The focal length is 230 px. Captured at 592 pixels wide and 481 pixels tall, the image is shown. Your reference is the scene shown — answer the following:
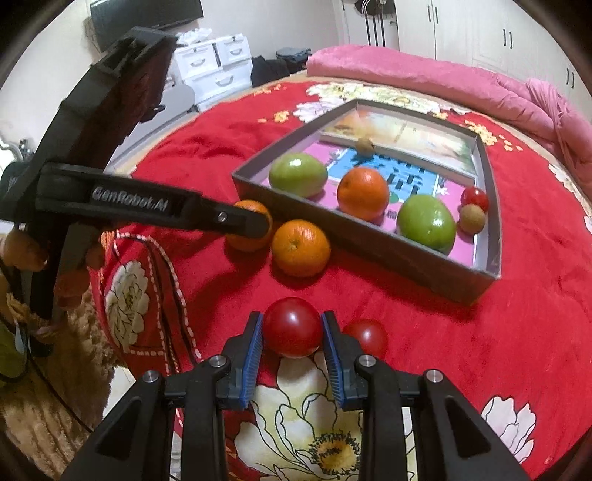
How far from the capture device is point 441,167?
201mm

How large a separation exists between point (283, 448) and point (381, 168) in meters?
0.261

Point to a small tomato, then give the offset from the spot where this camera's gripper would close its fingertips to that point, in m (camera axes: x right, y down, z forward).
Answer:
(475, 197), offset (0.162, -0.091, 0.021)

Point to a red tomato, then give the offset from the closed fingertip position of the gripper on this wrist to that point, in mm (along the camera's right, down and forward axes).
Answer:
(292, 326), offset (-2, -6, -28)

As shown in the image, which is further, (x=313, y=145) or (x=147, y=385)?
(x=313, y=145)

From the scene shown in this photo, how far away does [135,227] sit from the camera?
22.9 centimetres

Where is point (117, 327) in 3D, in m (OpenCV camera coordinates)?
(-0.181, 0.070, 0.174)

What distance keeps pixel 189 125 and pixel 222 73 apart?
112.0 cm

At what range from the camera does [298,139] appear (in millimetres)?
247

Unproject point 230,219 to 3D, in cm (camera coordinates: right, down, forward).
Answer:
(-3.7, -2.3, 12.9)

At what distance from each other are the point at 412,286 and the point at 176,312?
0.178 metres

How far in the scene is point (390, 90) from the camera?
0.395 metres

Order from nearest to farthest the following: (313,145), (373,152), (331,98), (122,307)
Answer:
(122,307) → (373,152) → (313,145) → (331,98)

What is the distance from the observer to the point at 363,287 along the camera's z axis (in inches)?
5.87

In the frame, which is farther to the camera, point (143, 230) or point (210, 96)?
point (210, 96)

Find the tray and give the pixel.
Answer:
(355, 241)

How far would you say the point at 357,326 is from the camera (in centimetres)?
12.0

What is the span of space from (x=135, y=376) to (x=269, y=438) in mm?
135

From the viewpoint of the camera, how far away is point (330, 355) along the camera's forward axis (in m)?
0.086

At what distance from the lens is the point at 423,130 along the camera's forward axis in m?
0.264
